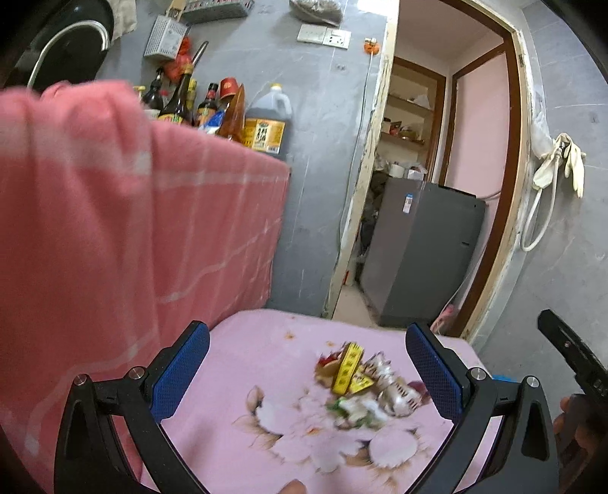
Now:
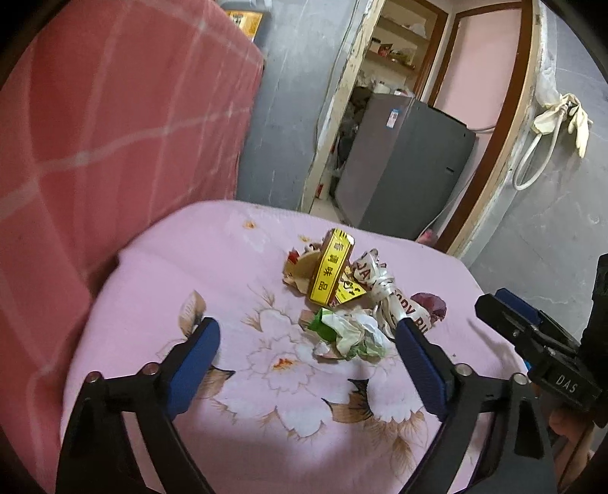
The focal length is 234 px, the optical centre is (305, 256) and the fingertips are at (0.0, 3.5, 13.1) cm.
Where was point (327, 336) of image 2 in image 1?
[343, 414]
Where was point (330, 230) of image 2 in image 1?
[347, 344]
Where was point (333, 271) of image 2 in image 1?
[349, 372]
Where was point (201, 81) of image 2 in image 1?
[245, 219]
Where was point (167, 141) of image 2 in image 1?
[223, 271]
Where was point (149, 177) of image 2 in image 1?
[210, 298]
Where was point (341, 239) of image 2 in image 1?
[355, 350]
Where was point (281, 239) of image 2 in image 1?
[312, 346]
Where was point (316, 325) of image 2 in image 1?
[336, 407]
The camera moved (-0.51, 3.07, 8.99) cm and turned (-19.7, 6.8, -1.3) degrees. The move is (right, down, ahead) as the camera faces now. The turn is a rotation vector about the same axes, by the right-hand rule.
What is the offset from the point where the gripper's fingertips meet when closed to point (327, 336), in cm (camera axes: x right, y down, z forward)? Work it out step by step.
Same point in image 1: (343, 414)
Lens distortion: too large to triangulate
Estimated depth: about 13.7 cm
Right of the camera: about 1.4 cm
Down from the camera: about 4.9 cm
Offset = (right, down, depth) - fingertips = (1.4, 4.9, 13.7) - (0.0, 3.5, 13.1) = (1.4, 1.4, 0.6) cm
Between the fingers? maybe
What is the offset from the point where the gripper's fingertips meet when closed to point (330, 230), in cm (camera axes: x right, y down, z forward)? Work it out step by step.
Same point in image 1: (347, 344)
Lens distortion: too large to triangulate
Estimated depth: about 18.7 cm
Right of the camera = (x - centre x) * depth / focal length = (330 - 305) * 18.7 / 234 = 2.0 cm
Down from the camera = (y - centre y) * depth / focal length = (230 - 256) * 18.7 / 234 = -2.1 cm
Offset = (right, down, depth) - fingertips = (2.0, -2.1, 18.7) - (0.0, 3.5, 13.1) = (2.0, -5.6, 5.6) cm
Between the fingers? no
